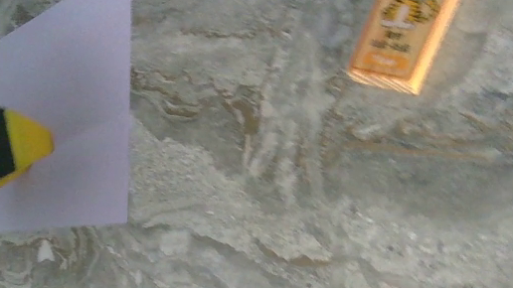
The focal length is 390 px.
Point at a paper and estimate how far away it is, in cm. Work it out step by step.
Position in the image: (63, 66)
Edges: (56, 227), (63, 0)
Apparent size = sqrt((63 - 56)^2 + (227 - 0)^2) = 227 px
Actual size ≈ 19.4 cm
Distance from the camera = focal length * actual size / apparent size = 390 * 19.4 / 227 = 33.3 cm
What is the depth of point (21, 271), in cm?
32.4
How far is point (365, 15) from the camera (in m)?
0.183
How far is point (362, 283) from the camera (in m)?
0.171
